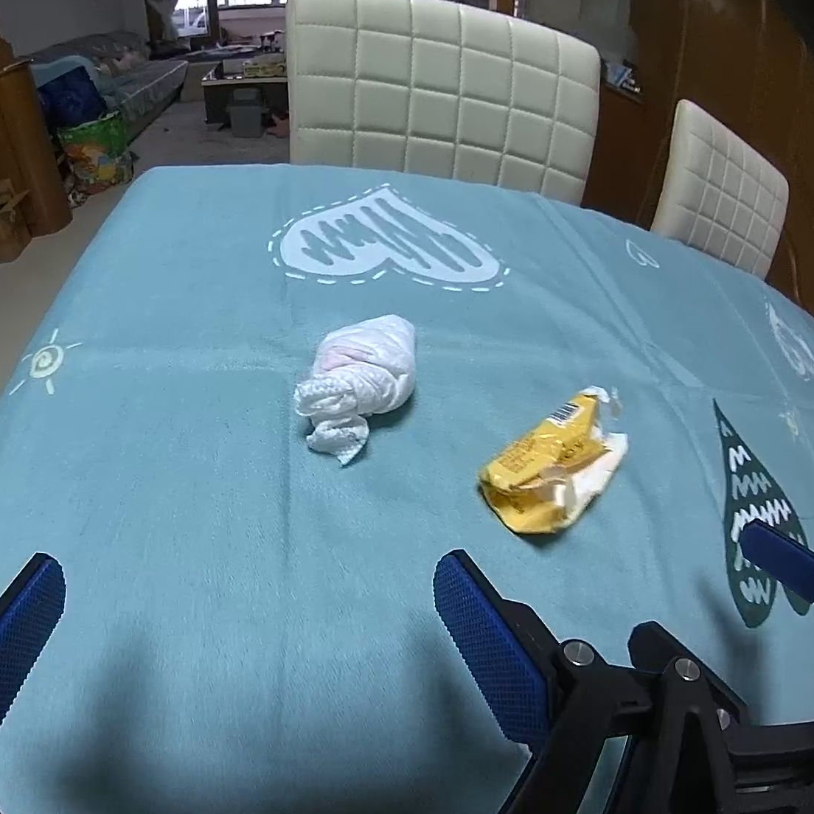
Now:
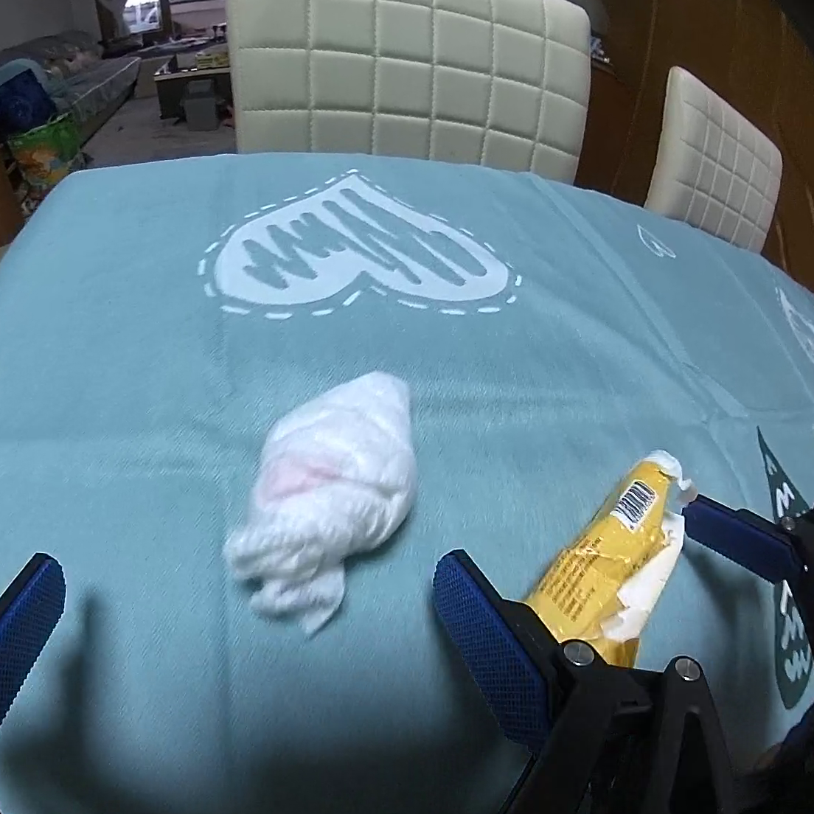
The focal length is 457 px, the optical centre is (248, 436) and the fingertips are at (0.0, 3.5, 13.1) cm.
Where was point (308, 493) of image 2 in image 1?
[346, 367]
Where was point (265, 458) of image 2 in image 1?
[319, 352]
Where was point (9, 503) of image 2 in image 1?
[128, 386]
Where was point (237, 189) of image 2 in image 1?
[294, 192]
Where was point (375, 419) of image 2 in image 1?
[390, 335]
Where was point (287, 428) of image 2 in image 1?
[334, 335]
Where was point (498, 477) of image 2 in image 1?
[476, 390]
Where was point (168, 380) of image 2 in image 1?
[247, 316]
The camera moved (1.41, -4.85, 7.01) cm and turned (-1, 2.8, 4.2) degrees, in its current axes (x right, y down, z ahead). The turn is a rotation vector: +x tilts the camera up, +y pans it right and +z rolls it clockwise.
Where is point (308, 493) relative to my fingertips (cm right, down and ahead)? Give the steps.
In image 1: (346, 367)
Lens distortion: small
Corrected for the turn = (346, 367) rotated by (1, -2.8, -4.2) degrees = (318, 353)
Disparity in y = 353 - 493 = -140 px
Pixels from centre = 353 - 436 = -83 px
Depth = (focal length · move down - pixels from centre · move ahead) / disparity = (457 · (-4.85) - (-83) · 7.01) / (-140) = (-2216.45 - (-581.83)) / (-140) = -1634.62 / (-140) = 11.7 cm
Right of the camera = (x - centre x) · depth / focal length = (308 - 248) · 11.7 / 457 = 1.5 cm
Down from the camera = (y - centre y) · depth / focal length = (493 - 436) · 11.7 / 457 = 1.5 cm
Offset = (right, down, depth) - fingertips = (1.5, 1.5, 11.7) - (0.0, 3.5, 13.1) = (1.5, -2.0, -1.4) cm
Between the fingers? no
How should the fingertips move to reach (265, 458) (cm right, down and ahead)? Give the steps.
In image 1: (319, 352)
Lens distortion: small
Corrected for the turn = (319, 352) rotated by (1, -2.8, -4.2) degrees = (290, 340)
Disparity in y = 340 - 458 = -118 px
Pixels from centre = 340 - 436 = -96 px
Depth = (focal length · move down - pixels from centre · move ahead) / disparity = (457 · (-4.85) - (-96) · 7.01) / (-118) = (-2216.45 - (-672.96)) / (-118) = -1543.49 / (-118) = 13.1 cm
Right of the camera = (x - centre x) · depth / focal length = (265 - 248) · 13.1 / 457 = 0.5 cm
Down from the camera = (y - centre y) · depth / focal length = (458 - 436) · 13.1 / 457 = 0.6 cm
Offset = (right, down, depth) - fingertips = (0.5, 0.6, 13.1) - (0.0, 3.5, 13.1) = (0.5, -2.9, 0.0) cm
Between the fingers? no
